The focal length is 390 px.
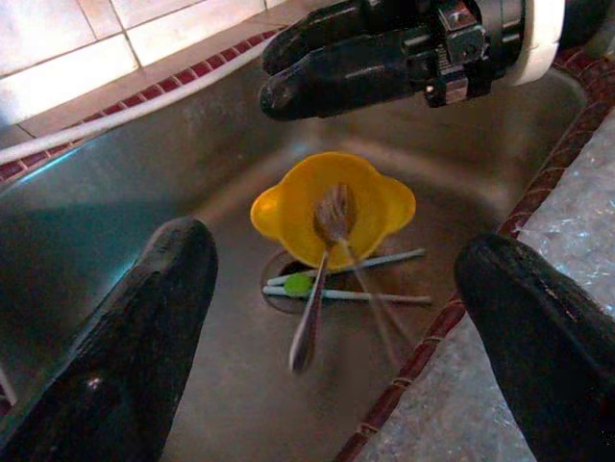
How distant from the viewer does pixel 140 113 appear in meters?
0.344

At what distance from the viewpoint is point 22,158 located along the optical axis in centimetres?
30.5

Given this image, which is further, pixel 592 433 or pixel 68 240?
pixel 68 240

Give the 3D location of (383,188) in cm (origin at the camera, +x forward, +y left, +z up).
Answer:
(35.2, -6.6, 4.1)

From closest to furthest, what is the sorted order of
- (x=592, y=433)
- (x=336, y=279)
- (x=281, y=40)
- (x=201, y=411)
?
(x=592, y=433)
(x=281, y=40)
(x=201, y=411)
(x=336, y=279)

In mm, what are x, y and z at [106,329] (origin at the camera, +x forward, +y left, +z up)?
(62, 33, -15)

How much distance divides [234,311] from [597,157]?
296 millimetres

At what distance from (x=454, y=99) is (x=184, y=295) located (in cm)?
13.6

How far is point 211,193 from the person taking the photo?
43.7cm

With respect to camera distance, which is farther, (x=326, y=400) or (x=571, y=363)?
(x=326, y=400)

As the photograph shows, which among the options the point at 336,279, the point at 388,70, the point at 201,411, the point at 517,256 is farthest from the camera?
the point at 336,279

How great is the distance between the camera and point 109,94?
378 mm

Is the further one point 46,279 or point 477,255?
point 46,279

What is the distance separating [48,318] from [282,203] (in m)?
0.208

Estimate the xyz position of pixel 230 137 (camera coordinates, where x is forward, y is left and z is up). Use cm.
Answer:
(42.5, 9.0, 10.6)

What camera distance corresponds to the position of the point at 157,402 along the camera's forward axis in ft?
0.222

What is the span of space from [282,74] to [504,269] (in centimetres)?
12.6

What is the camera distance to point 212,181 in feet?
1.418

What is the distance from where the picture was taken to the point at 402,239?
0.390 meters

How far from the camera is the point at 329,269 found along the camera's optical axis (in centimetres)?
37.0

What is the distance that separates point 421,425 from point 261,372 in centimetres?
22.9

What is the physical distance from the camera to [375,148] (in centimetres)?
47.1

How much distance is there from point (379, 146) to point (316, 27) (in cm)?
29.6
